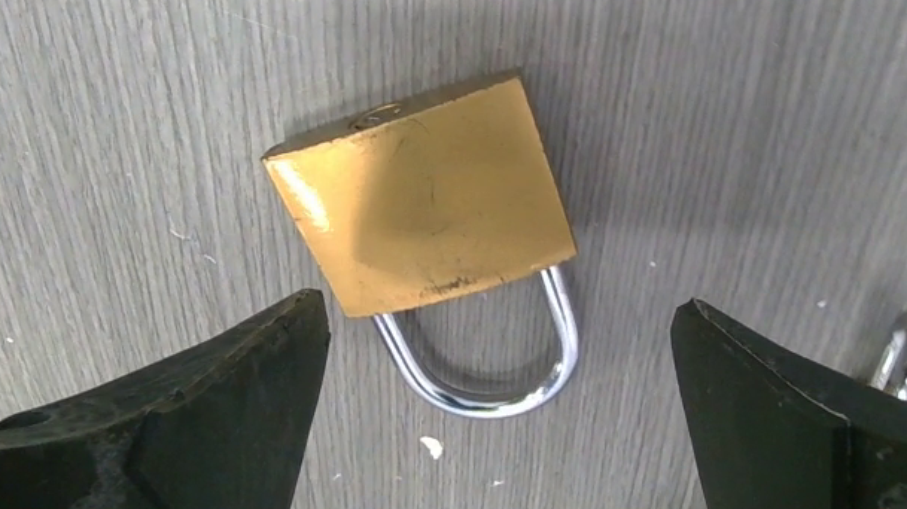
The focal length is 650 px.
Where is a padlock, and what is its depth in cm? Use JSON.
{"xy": [413, 182], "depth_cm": 15.5}
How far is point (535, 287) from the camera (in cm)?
18.8
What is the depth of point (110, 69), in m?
0.16
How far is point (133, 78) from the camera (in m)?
0.16
